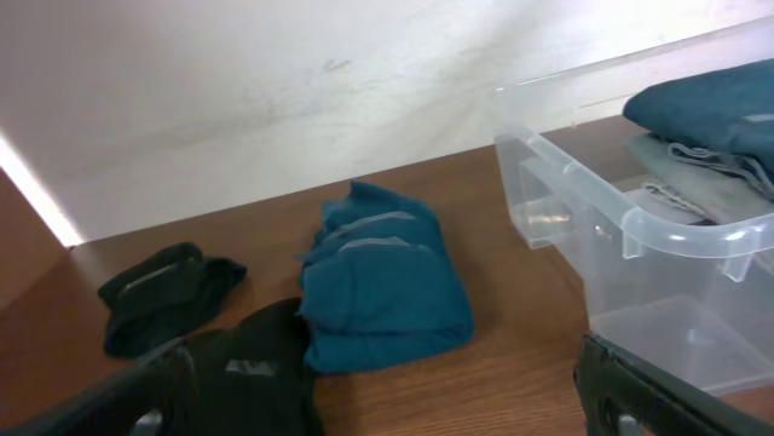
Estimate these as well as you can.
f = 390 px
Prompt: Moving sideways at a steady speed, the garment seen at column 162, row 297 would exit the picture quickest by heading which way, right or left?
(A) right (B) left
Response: B

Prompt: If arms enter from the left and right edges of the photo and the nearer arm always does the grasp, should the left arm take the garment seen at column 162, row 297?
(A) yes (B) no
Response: A

